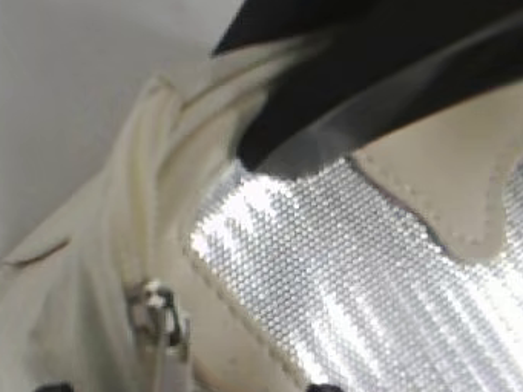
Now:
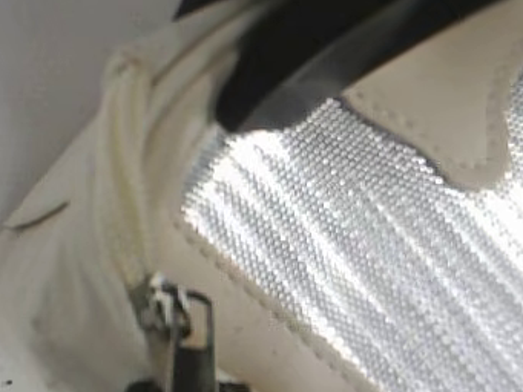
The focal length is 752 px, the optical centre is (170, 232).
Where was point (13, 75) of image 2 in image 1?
[24, 118]
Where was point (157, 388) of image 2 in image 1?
moved
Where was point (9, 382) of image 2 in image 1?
out of view
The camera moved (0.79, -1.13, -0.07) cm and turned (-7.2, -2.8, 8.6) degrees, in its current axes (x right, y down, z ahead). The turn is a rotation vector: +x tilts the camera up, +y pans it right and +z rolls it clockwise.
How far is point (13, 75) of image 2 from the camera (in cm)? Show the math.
Same point in image 1: (24, 118)
Lens distortion: small
With the camera's turn undone = (24, 118) rotated by (7.2, 2.8, -8.6) degrees = (36, 42)
Shift in y = 42 - 75 = -33 px
Pixels from centre = 42 - 232 = -190 px
Depth = (focal length · move down - pixels from centre · move ahead) / shift = (752 · (-1.13) - (-190) · (-0.07)) / (-33) = (-849.76 - 13.3) / (-33) = -863.06 / (-33) = 26.2 cm
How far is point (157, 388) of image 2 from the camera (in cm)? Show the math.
Same point in image 1: it moved, so can't triangulate
Depth ≈ 11.4 cm
